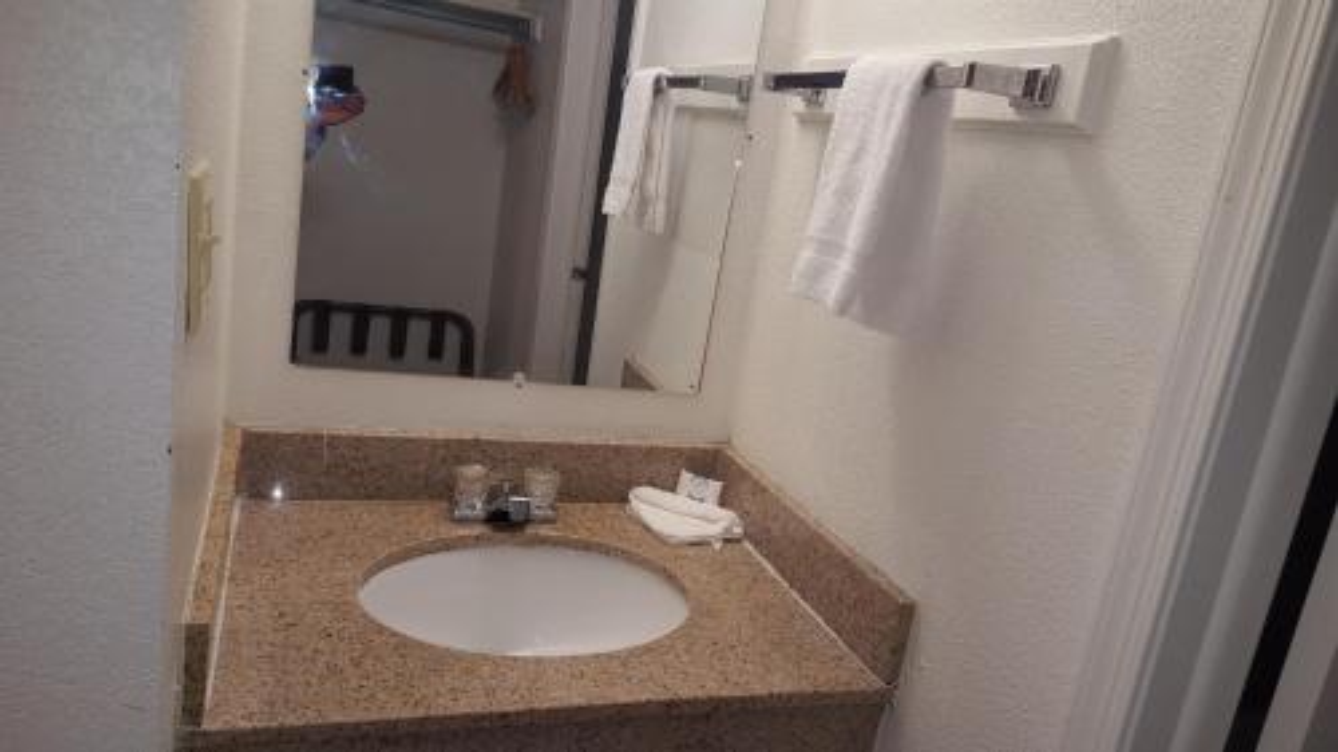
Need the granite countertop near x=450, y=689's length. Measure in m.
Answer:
0.84 meters
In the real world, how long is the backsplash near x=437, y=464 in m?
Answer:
0.72 meters
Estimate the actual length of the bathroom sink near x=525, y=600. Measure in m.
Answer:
0.49 meters
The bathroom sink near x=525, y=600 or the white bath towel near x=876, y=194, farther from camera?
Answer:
the bathroom sink
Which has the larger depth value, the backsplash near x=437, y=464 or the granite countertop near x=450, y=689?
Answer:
the backsplash
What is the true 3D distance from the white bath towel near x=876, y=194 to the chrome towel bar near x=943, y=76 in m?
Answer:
0.15 meters
